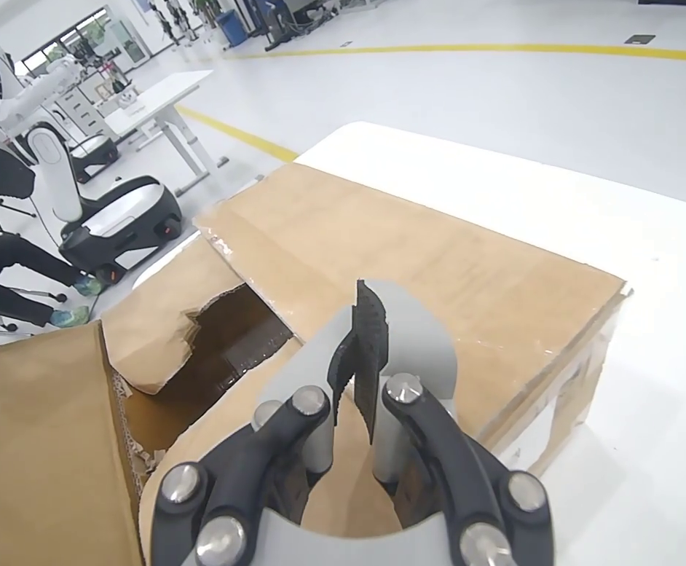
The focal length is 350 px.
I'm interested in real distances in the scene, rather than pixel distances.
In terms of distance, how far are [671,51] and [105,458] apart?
2.455 meters

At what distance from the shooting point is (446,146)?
568 mm

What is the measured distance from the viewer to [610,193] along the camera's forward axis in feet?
1.224

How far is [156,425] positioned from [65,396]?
6.1 cm

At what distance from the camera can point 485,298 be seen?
0.158 meters

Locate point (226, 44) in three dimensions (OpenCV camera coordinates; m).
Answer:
(-1.854, -3.744, 5.739)

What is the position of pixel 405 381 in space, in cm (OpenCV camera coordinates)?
(1.5, 2.5, 8.7)

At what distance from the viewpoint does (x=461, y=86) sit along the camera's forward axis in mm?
2078

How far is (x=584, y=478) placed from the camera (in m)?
0.220

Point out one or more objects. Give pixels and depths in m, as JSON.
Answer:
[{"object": "box", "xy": [418, 257], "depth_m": 0.194}]

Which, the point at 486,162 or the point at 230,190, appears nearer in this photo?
the point at 486,162

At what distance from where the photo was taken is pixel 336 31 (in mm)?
4120

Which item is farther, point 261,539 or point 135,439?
point 135,439

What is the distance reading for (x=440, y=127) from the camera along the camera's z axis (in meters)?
1.852

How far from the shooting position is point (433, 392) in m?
0.095

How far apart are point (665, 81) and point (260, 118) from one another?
9.003 feet

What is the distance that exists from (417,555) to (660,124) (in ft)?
5.947

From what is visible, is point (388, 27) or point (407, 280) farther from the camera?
point (388, 27)
